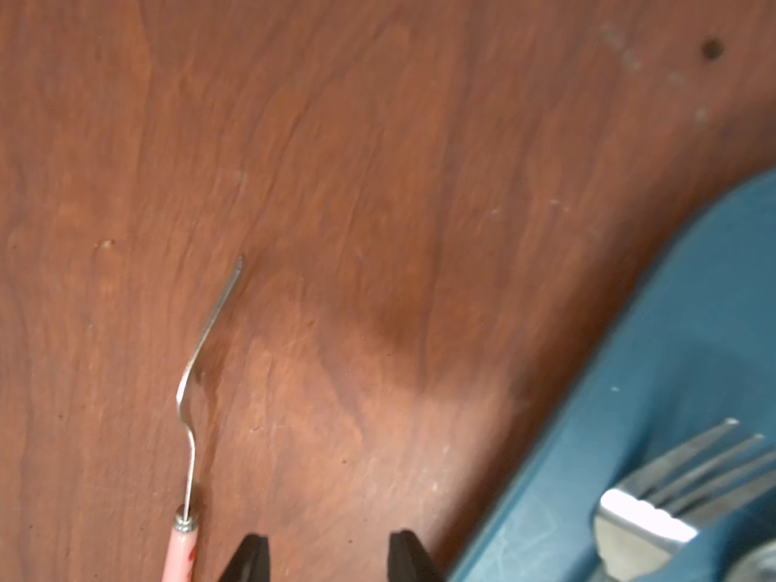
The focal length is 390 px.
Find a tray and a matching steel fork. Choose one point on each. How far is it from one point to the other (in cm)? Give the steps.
Tray: at (752, 333), depth ≈ 9.8 cm
Matching steel fork: at (652, 512), depth ≈ 11.0 cm
Offset across the image ≈ 5.1 cm
Depth offset = 11.0 − 9.8 = 1.2 cm
Distance = √(offset across the image² + depth offset²) = √(5.1² + 1.2²) = 5.2 cm
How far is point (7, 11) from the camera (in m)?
0.12
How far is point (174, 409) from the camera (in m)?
0.15
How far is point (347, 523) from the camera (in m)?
0.14
